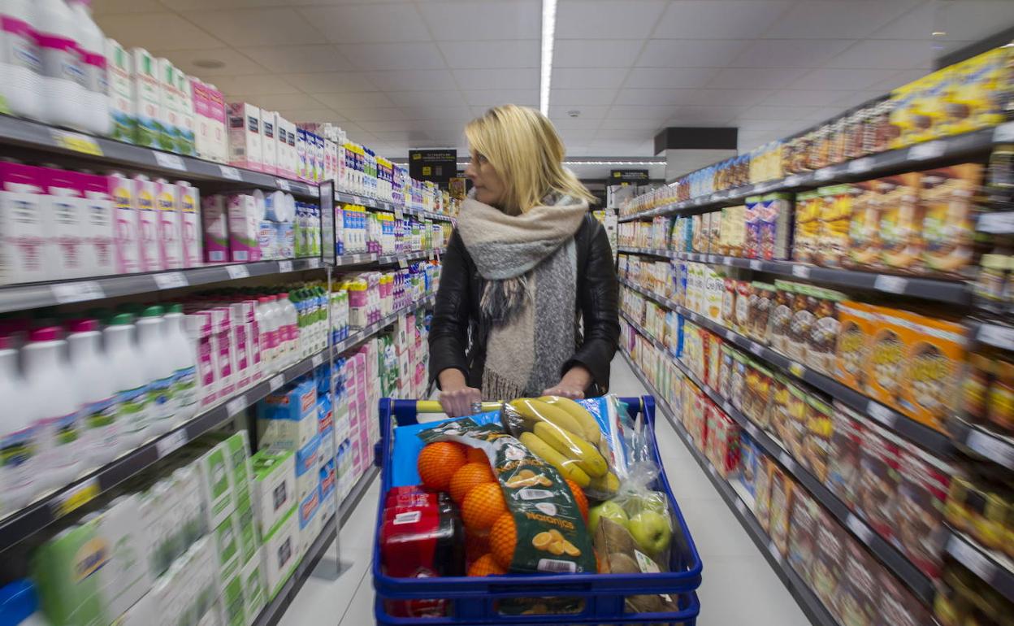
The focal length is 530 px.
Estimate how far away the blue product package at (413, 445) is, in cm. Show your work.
Opposite edges: (391, 487), (494, 410)
Real span ≈ 25.5 cm
Span in pixels = √((494 − 391)² + (487 − 410)²) = 129 px
Depth = focal length × real span ÷ span in pixels = 530 × 25.5 ÷ 129 = 104.8 cm
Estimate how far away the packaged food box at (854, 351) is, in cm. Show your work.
Opposite edges: (858, 302), (851, 387)
Real span ≈ 30.3 cm
Span in pixels = √((858 − 851)² + (387 − 302)²) = 85 px
Depth = focal length × real span ÷ span in pixels = 530 × 30.3 ÷ 85 = 188.9 cm
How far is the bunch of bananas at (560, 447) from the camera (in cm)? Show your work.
Opposite edges: (504, 402), (618, 488)
Real span ≈ 26.7 cm
Span in pixels = √((618 − 504)² + (488 − 402)²) = 143 px
Depth = focal length × real span ÷ span in pixels = 530 × 26.7 ÷ 143 = 99.0 cm
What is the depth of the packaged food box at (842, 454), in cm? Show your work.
Opposite edges: (849, 409), (840, 499)
Real span ≈ 32.2 cm
Span in pixels = √((849 − 840)² + (499 − 409)²) = 90 px
Depth = focal length × real span ÷ span in pixels = 530 × 32.2 ÷ 90 = 189.6 cm
